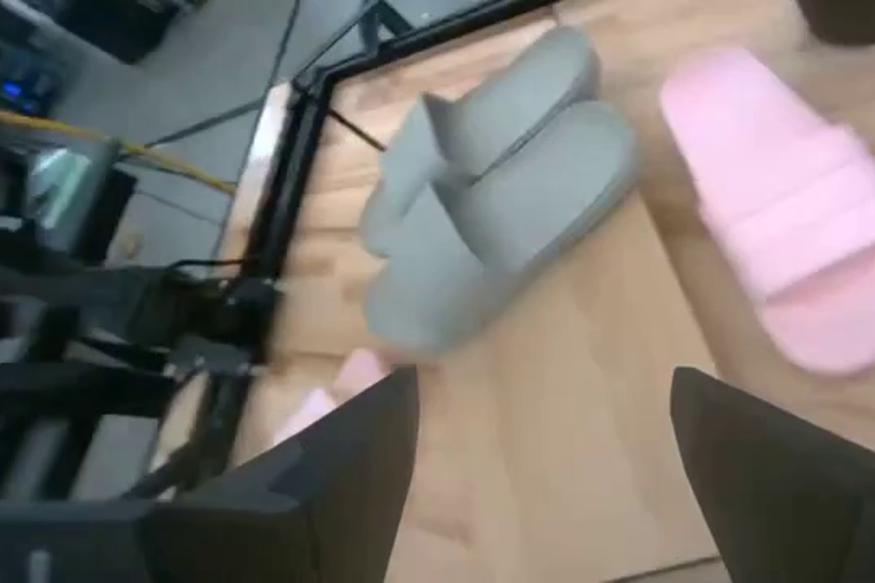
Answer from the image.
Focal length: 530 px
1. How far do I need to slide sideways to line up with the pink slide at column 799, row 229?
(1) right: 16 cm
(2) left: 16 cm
1
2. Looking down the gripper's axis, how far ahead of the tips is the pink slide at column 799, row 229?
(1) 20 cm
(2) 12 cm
1
